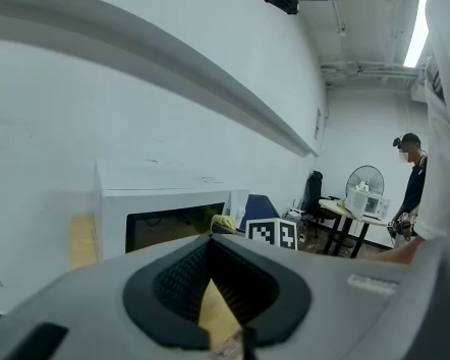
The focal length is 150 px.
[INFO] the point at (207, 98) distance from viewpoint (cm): 79.1
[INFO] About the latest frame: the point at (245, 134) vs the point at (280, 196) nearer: point at (245, 134)
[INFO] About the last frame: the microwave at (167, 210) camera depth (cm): 30.2
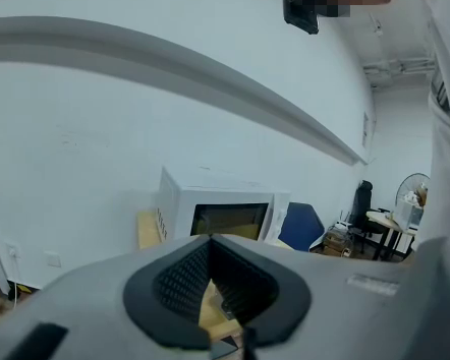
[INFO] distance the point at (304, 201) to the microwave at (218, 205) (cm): 139.5
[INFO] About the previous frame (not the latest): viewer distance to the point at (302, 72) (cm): 146.7
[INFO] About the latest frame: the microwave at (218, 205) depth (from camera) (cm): 41.5
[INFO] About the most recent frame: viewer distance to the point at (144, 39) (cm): 41.1
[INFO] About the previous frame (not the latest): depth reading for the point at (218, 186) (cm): 44.3
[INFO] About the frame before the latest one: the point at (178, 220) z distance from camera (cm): 33.6
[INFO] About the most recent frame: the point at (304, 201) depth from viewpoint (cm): 152.1
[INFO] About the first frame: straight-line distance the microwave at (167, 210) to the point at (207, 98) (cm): 71.5
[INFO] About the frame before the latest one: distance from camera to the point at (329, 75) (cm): 239.7
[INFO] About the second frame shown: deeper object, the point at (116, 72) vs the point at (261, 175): point at (261, 175)
